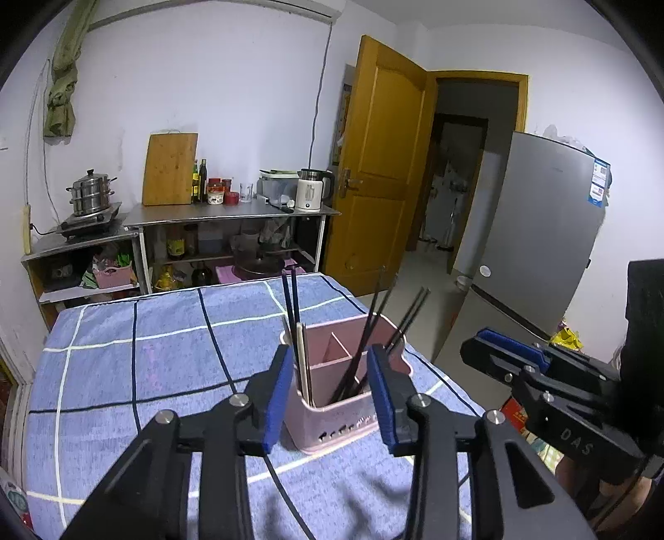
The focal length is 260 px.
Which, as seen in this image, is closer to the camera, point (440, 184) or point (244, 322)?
point (244, 322)

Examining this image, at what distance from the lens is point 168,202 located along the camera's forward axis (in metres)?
1.076

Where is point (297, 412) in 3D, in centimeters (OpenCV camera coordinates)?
(-3.0, 12.5, 22.9)

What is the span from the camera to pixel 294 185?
1.265 m

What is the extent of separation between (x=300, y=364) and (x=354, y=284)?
148.9cm

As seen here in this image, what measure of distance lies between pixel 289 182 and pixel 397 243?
0.908 meters

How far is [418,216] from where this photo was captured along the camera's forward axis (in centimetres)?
290.3

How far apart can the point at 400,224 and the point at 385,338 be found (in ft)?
5.059

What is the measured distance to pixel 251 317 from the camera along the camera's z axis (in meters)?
0.451

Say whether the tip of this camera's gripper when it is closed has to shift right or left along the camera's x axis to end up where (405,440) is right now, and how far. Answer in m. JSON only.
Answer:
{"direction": "right", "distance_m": 0.028}

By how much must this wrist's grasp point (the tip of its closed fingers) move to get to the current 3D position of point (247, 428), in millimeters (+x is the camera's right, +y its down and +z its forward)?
(-26, 11, -61)

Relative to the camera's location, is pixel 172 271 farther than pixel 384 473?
Yes

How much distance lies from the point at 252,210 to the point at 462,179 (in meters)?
2.779

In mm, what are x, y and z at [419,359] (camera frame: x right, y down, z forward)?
(166, 136, 432)

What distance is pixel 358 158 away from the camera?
1272mm

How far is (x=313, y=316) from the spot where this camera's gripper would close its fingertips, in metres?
0.356

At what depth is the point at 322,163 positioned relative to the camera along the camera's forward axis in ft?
4.845

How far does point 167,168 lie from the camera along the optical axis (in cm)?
100.7

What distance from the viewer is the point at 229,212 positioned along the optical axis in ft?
3.439

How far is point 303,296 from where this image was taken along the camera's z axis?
539mm

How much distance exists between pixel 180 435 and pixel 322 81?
68.12 inches

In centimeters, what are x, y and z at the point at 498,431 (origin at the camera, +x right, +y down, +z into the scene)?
(6.2, 5.3, 6.6)

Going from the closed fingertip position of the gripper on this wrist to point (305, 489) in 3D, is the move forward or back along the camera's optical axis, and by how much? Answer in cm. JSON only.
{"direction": "forward", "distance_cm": 7.2}

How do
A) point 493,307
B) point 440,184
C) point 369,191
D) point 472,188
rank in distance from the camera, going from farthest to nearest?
point 440,184, point 472,188, point 369,191, point 493,307

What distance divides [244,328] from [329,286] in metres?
0.233

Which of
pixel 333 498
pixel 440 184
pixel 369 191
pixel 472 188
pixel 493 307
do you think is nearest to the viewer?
pixel 333 498

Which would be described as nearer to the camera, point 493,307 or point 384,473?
point 384,473
